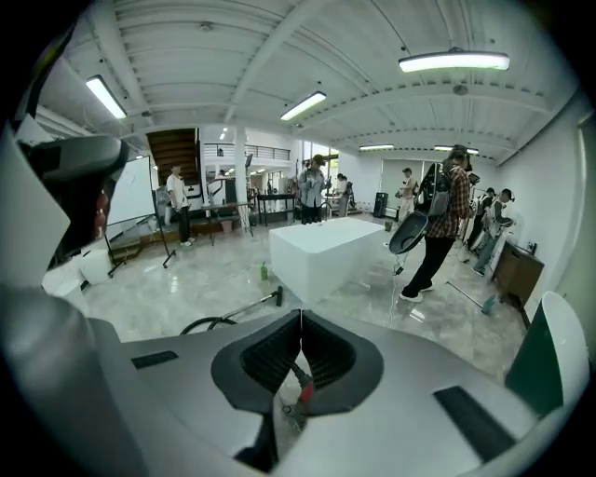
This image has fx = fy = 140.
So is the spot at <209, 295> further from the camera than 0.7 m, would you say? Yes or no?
yes

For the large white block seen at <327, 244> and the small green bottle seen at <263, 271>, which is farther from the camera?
the small green bottle

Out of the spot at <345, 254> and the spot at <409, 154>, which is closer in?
the spot at <345, 254>

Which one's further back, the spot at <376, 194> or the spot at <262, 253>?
the spot at <376, 194>

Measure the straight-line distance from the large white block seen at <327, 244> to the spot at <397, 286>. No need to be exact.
roughly 1.1 m

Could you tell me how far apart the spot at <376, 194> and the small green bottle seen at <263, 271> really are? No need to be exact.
roughly 5.4 m

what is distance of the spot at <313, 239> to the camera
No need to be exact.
roughly 1.4 m

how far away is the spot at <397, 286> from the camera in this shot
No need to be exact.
roughly 1.5 m

